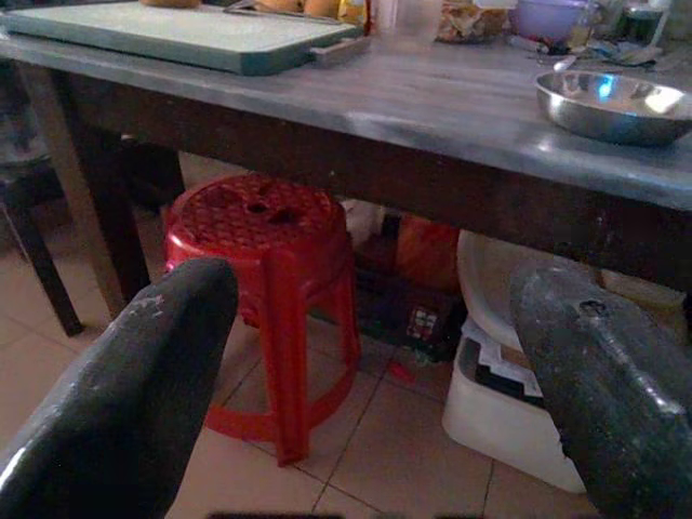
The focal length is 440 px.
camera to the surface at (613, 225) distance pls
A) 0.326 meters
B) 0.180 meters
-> A) 0.326 meters
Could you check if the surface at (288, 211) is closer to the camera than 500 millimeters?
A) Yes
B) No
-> B) No
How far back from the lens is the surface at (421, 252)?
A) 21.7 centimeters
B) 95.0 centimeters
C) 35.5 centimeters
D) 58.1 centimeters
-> B) 95.0 centimeters
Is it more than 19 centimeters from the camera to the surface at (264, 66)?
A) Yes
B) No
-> A) Yes
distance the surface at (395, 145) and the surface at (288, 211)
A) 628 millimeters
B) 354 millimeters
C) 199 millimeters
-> B) 354 millimeters
